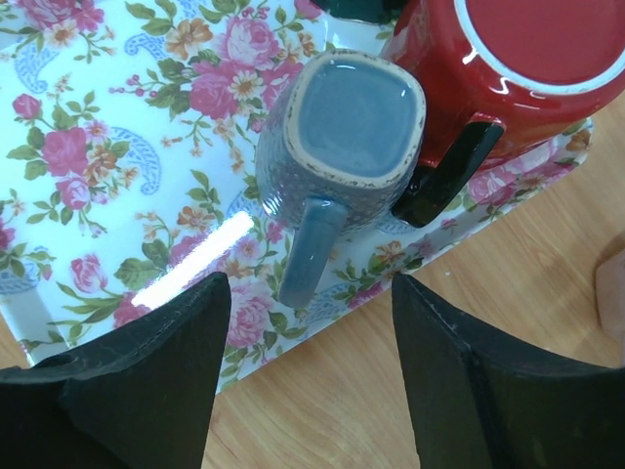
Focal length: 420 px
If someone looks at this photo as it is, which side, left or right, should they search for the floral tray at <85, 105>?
Left.

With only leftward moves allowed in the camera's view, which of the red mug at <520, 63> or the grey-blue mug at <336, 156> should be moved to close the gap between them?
The red mug.

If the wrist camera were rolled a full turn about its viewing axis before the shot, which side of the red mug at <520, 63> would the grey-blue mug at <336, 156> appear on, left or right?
Left.

